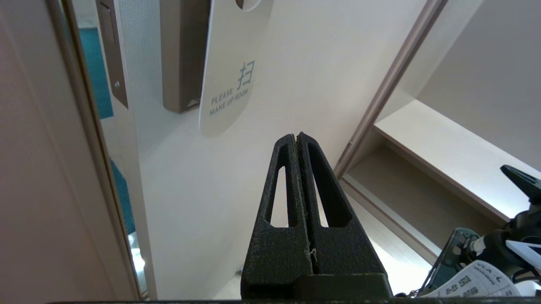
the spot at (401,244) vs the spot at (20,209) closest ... the spot at (20,209)
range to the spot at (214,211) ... 21.2 inches
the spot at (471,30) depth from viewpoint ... 40.7 inches
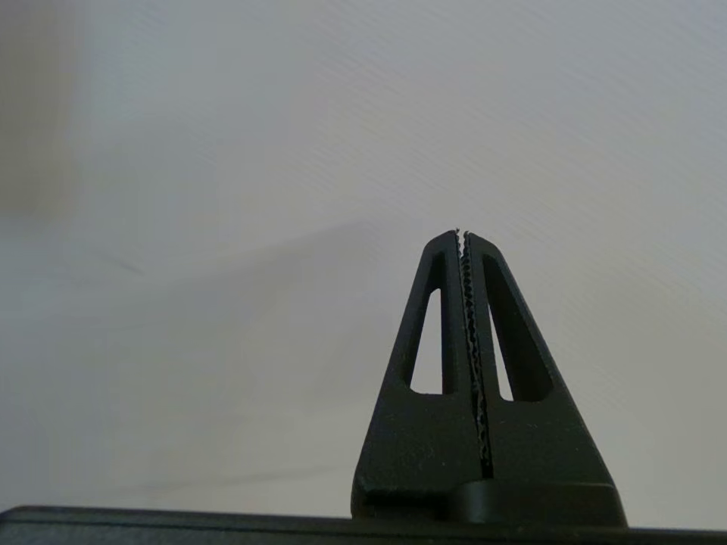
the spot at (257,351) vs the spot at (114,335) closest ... the spot at (257,351)
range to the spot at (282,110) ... 6.0 inches
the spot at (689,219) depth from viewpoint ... 5.6 inches
